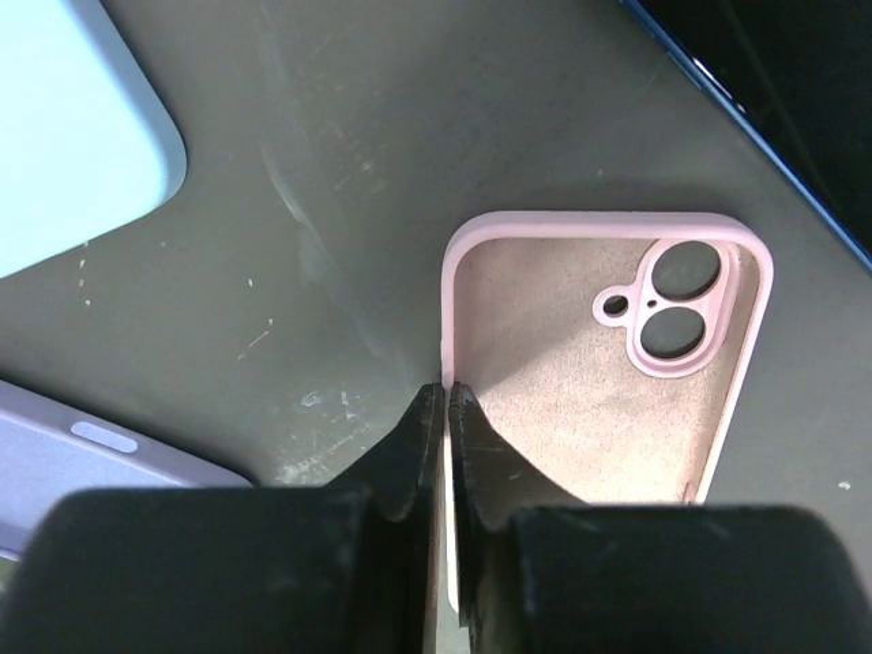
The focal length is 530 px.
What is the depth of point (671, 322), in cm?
13.8
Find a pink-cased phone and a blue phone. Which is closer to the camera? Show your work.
Pink-cased phone: at (559, 296), depth ≈ 13.5 cm
Blue phone: at (785, 64), depth ≈ 10.2 cm
Compare the depths: 10.2 < 13.5
Closer to the camera: blue phone
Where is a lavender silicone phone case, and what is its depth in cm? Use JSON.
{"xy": [59, 450], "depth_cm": 17.1}
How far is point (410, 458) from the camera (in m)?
0.092
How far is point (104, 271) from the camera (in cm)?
14.1
